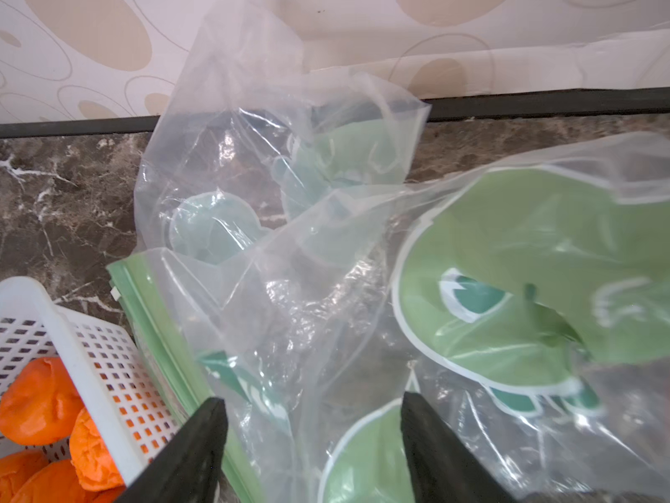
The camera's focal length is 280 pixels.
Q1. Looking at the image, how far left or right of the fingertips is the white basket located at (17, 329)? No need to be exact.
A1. Approximately 10 inches left.

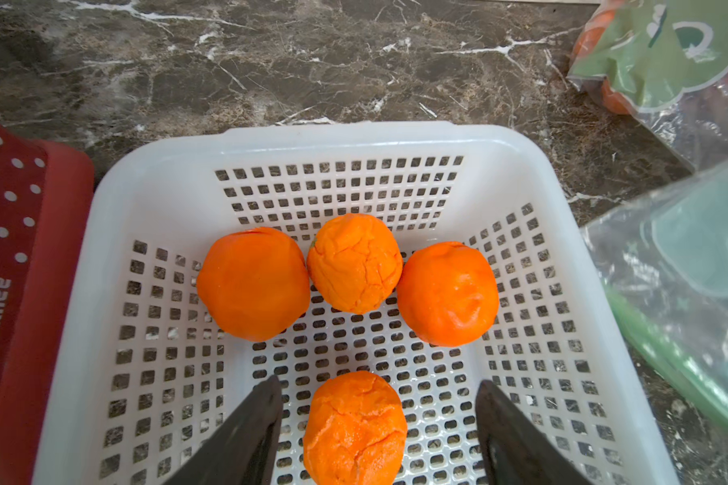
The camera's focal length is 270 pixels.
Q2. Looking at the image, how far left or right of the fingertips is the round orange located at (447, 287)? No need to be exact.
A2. Approximately 2 inches right.

